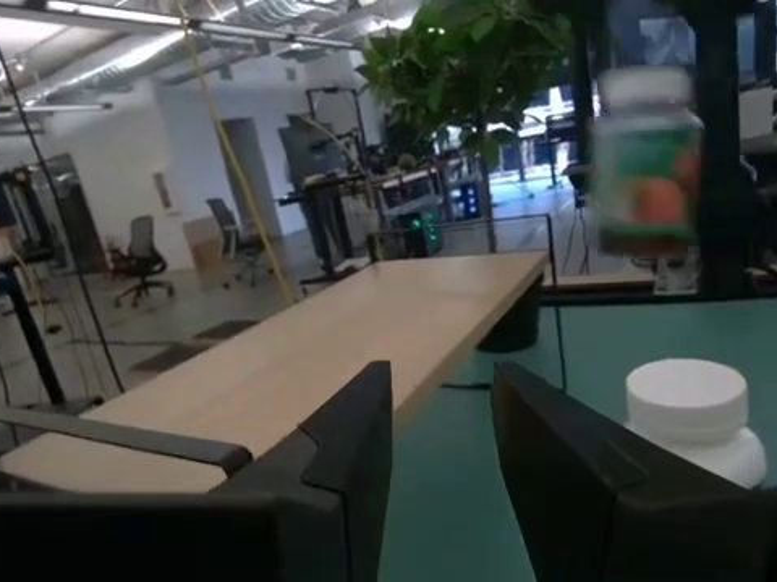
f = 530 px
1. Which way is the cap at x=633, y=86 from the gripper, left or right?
right
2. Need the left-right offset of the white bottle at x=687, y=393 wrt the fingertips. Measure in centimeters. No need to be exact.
right: 12cm
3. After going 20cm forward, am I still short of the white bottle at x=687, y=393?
nope
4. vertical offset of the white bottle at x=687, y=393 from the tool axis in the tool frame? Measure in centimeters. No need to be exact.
down: 7cm
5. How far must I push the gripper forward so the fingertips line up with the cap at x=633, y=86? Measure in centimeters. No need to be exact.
25cm
